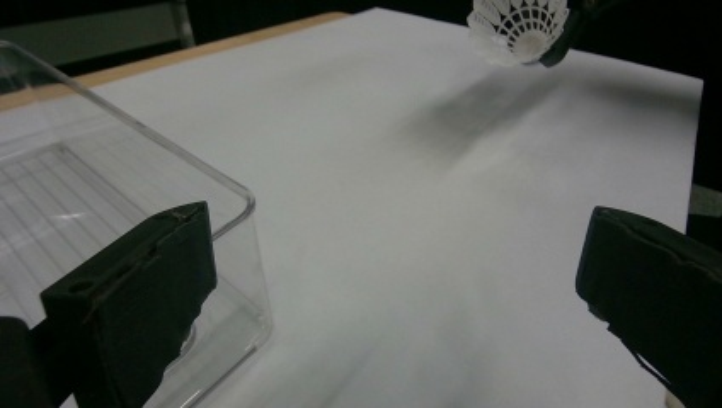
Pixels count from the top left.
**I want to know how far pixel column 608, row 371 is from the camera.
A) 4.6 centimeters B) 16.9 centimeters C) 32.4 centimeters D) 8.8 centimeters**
B

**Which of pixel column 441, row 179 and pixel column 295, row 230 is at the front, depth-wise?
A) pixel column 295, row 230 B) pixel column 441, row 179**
A

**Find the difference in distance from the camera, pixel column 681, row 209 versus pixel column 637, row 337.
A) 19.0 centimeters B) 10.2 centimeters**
A

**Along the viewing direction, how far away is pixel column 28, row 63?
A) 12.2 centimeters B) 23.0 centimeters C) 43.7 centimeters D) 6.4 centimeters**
B

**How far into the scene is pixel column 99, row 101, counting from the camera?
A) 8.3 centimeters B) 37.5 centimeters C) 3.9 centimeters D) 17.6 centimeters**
D

